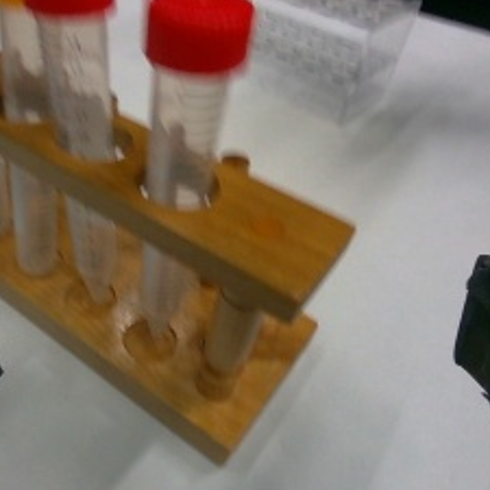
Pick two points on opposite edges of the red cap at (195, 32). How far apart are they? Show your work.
Actual size ≈ 2.0 cm
Edge pixels: (147, 32), (249, 32)
Size in pixels = 249 - 147 = 102 px
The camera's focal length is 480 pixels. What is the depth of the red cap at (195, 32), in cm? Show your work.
Distance = focal length × actual size / size in pixels = 480 × 2.0 / 102 = 9.4 cm
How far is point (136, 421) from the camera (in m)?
0.166
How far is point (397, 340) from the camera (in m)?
0.204
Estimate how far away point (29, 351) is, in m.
0.181
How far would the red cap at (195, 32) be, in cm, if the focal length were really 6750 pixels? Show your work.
Distance = focal length × actual size / size in pixels = 6750 × 2.0 / 102 = 132.4 cm
